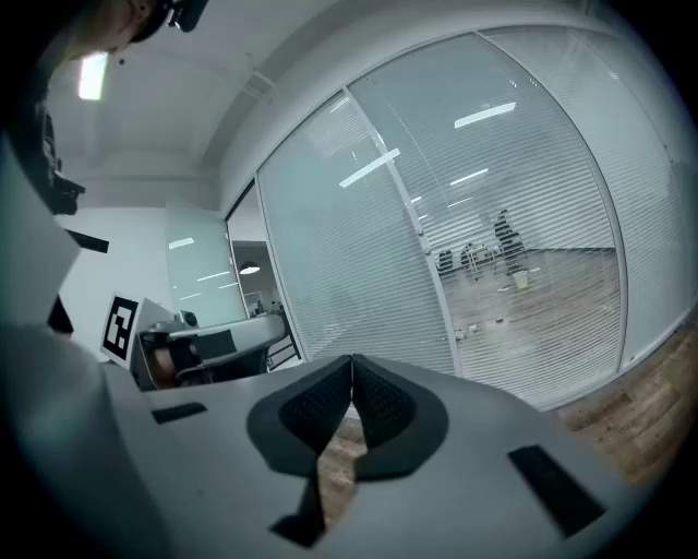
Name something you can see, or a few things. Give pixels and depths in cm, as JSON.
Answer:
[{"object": "blinds", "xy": [502, 273], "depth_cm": 57.8}]

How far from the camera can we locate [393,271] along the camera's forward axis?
2.779 feet

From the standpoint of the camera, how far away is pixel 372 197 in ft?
2.777

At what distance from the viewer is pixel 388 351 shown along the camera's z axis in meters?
0.912

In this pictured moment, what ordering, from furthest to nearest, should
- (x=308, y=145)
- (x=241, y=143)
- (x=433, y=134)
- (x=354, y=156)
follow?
(x=241, y=143)
(x=308, y=145)
(x=354, y=156)
(x=433, y=134)

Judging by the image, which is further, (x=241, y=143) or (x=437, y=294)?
(x=241, y=143)

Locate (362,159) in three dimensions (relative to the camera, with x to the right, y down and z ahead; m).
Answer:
(0.073, -0.682, 0.840)

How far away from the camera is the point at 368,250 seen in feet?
2.952

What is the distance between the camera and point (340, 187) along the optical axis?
0.931m

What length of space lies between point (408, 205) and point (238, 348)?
826 mm

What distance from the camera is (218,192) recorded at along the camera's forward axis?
1.807 meters

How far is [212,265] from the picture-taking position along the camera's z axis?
162.2 centimetres

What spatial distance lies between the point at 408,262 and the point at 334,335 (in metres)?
0.692

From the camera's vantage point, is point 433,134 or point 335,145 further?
point 335,145

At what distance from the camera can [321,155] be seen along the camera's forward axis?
3.173 ft

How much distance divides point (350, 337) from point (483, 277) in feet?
2.705

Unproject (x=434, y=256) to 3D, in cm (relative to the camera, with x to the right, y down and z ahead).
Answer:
(39.9, -10.0, 72.4)

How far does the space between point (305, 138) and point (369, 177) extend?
0.689 meters
